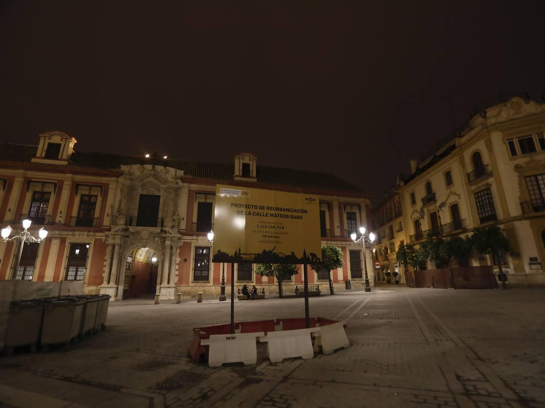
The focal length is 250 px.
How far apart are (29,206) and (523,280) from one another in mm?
39759

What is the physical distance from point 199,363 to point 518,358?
5.63 metres

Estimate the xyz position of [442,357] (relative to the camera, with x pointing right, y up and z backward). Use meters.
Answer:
(3.07, -2.78, -4.50)

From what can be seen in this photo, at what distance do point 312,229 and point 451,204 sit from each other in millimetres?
25689

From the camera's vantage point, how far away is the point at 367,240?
26352mm

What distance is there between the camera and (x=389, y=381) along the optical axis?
364cm

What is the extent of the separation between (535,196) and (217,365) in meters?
26.2

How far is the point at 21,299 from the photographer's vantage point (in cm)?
658

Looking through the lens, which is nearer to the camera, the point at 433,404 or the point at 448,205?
the point at 433,404

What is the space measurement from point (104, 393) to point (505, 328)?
343 inches

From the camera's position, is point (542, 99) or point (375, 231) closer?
point (542, 99)

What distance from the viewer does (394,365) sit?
424cm

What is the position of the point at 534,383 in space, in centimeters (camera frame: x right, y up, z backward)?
(348, -240, -327)

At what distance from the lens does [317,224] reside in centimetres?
659

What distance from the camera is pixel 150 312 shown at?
13.1 meters

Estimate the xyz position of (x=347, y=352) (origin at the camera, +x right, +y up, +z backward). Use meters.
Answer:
(1.53, -3.04, -5.16)

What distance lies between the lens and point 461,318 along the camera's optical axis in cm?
808

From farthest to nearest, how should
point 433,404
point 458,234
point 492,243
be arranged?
point 458,234 > point 492,243 > point 433,404

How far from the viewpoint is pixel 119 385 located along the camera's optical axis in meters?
3.93

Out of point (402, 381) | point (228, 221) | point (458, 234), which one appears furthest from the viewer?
point (458, 234)

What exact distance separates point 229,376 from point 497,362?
442 cm

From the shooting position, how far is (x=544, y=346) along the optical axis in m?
4.71

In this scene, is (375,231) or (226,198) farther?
(375,231)
